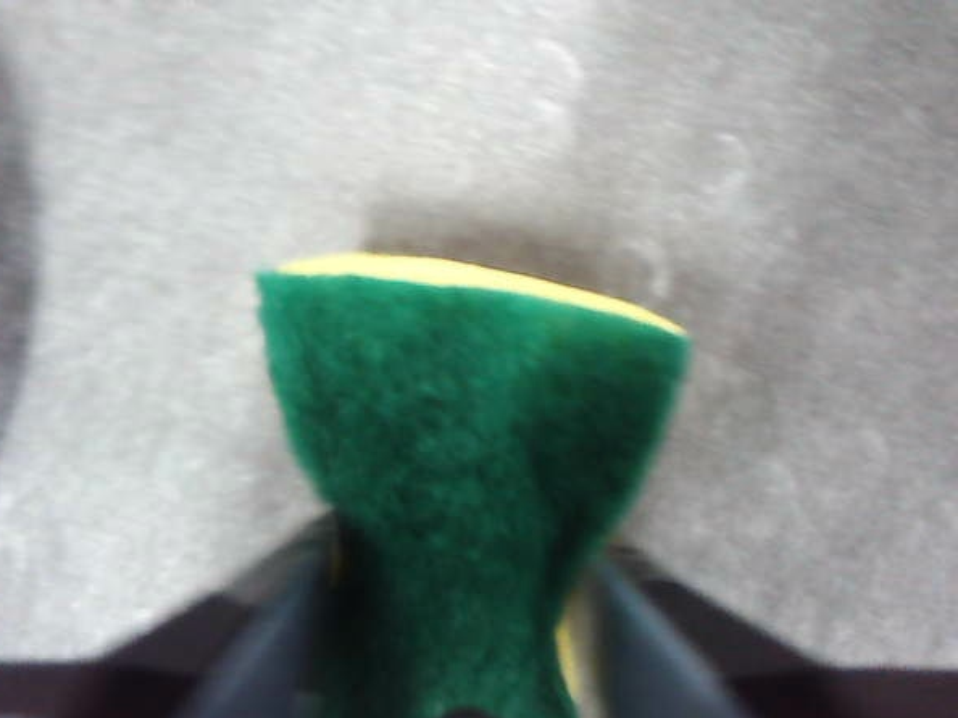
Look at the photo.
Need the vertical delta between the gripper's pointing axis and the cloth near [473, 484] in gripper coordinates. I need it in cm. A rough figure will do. 2 centimetres up.
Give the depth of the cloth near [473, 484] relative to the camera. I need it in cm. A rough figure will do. 11 centimetres.
